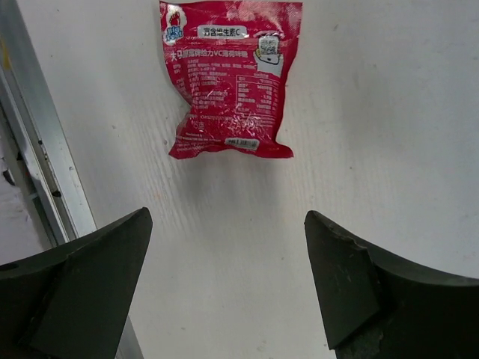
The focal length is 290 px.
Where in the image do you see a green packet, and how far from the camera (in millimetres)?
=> no green packet visible
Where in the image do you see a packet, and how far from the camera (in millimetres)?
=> (232, 78), 182mm
